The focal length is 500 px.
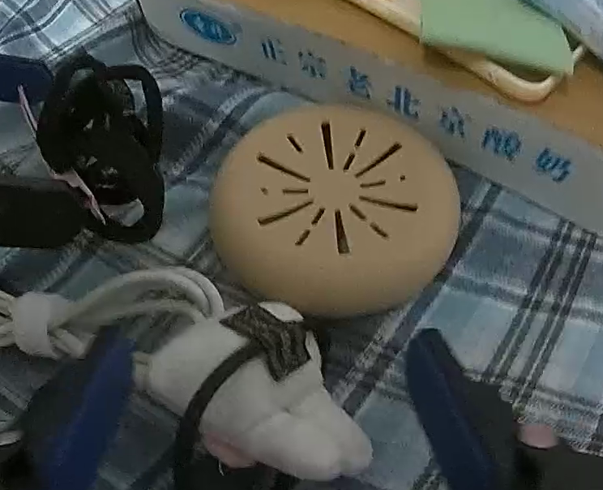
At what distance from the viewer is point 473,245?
0.518 ft

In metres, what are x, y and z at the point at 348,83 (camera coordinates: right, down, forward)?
(0.018, -0.058, 0.174)

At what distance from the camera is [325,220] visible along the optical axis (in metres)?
0.145

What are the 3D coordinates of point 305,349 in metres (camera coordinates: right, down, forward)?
(0.001, 0.024, 0.112)

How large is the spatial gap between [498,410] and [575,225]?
106mm

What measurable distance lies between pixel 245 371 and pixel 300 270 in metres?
0.040

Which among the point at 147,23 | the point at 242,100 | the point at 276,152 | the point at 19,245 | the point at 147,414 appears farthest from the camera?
the point at 147,23

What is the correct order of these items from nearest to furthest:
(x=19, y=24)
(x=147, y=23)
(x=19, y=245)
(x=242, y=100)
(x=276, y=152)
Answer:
1. (x=19, y=245)
2. (x=276, y=152)
3. (x=242, y=100)
4. (x=147, y=23)
5. (x=19, y=24)

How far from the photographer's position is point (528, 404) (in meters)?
0.127

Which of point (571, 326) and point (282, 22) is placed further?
point (282, 22)

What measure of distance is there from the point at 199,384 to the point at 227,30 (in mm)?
144

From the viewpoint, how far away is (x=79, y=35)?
0.249 m

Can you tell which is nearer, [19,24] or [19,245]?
[19,245]

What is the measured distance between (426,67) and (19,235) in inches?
6.83

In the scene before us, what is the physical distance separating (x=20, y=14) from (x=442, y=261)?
288 millimetres

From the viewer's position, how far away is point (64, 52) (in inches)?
9.45

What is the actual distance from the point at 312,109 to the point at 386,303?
2.97 inches

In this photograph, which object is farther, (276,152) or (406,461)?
(276,152)

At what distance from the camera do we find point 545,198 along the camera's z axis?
0.525 ft

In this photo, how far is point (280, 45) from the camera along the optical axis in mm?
176

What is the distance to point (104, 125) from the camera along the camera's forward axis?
0.424ft

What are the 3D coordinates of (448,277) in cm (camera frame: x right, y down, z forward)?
(4.6, 1.1, 15.2)

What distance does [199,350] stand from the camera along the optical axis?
106 millimetres
